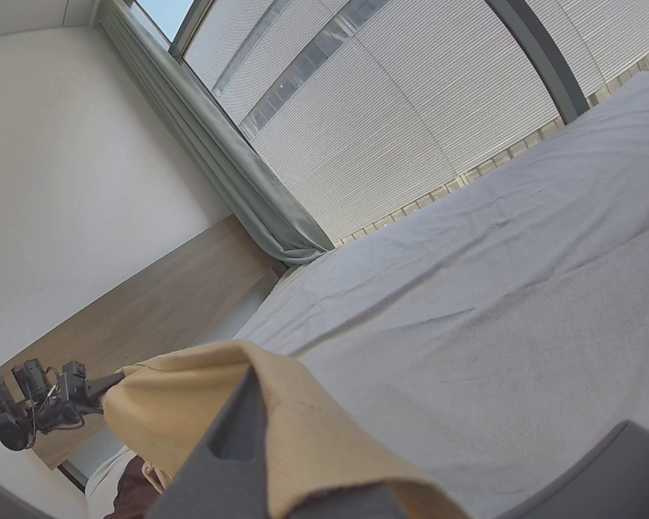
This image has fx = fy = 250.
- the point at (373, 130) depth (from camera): 107.6 centimeters
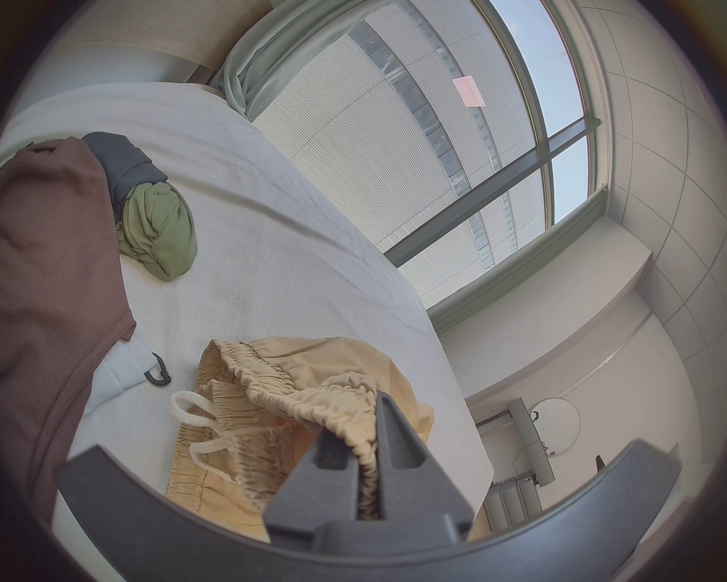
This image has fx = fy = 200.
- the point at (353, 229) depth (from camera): 106.3 centimeters
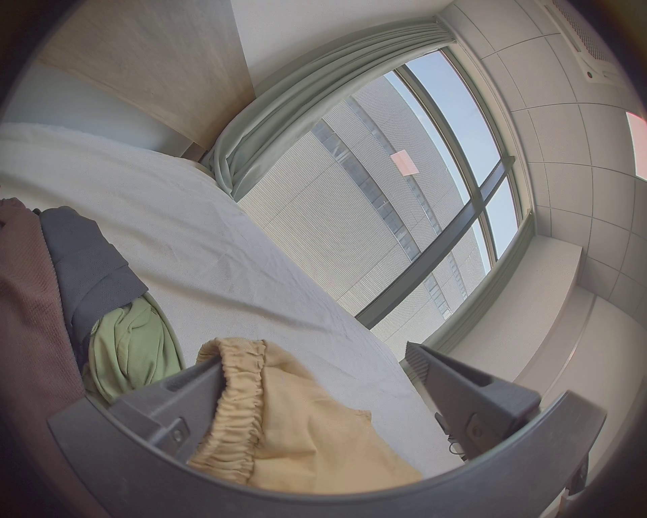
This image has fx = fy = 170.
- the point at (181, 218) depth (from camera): 33.8 centimeters
